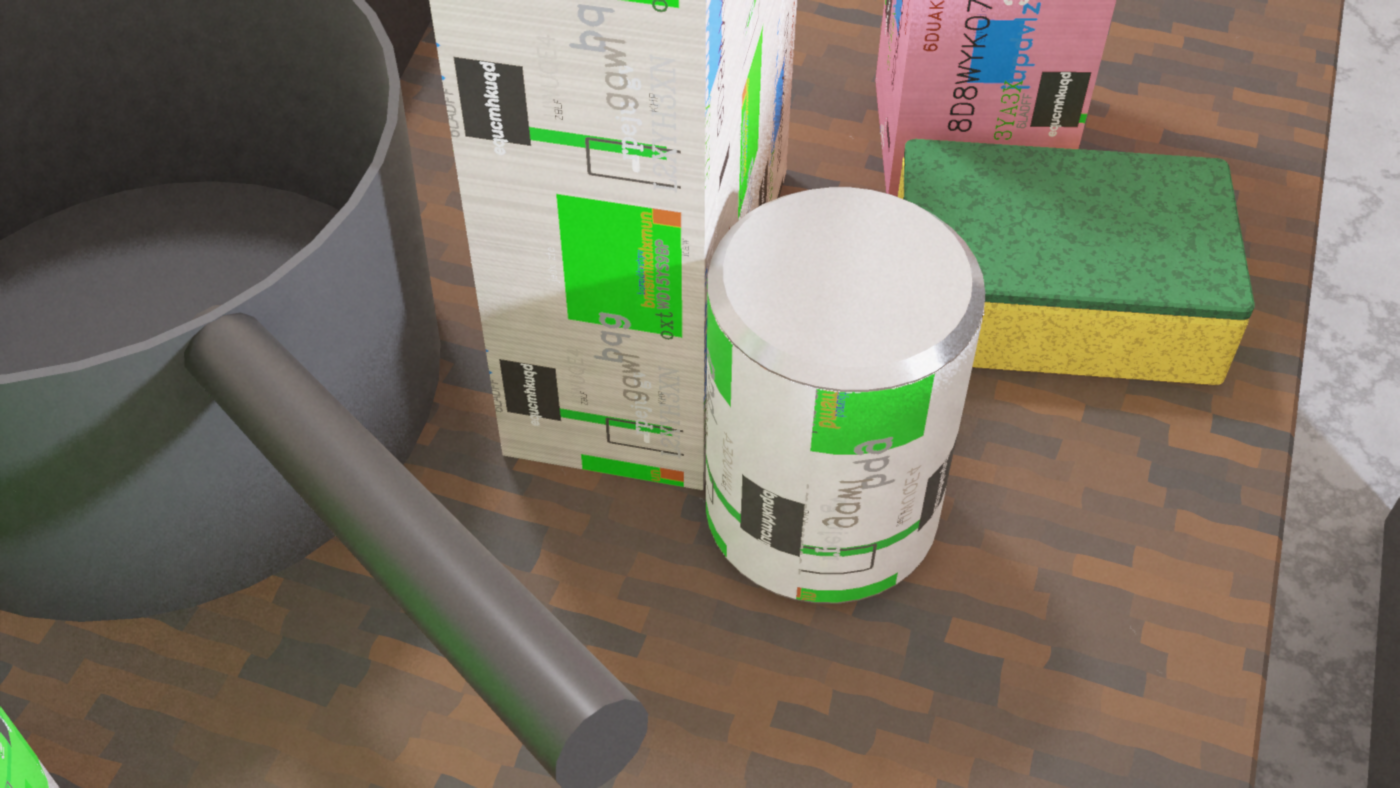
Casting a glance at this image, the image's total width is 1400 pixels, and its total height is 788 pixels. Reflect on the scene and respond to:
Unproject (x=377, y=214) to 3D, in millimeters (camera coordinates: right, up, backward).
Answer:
(-91, 50, -431)

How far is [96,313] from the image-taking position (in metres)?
0.540

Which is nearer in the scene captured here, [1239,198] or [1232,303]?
[1232,303]

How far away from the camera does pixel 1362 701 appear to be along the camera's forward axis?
4.434ft

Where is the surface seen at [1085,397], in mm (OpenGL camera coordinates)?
(131, -1, -522)

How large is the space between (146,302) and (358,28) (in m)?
0.137

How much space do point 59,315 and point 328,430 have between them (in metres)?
0.236

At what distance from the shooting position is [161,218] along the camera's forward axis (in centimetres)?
57.0

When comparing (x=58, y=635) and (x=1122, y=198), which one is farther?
(x=1122, y=198)

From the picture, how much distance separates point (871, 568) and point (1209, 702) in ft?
0.347

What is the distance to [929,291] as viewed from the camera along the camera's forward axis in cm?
40.2

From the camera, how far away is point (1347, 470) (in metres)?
1.512

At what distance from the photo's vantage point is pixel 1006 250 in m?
0.511

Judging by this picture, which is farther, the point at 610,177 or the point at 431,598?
the point at 610,177

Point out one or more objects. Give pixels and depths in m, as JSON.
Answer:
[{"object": "sponge", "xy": [1094, 256], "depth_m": 0.509}]

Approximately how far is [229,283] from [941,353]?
28.1 centimetres

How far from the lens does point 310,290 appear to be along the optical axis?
1.349 ft

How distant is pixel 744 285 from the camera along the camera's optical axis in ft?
1.324
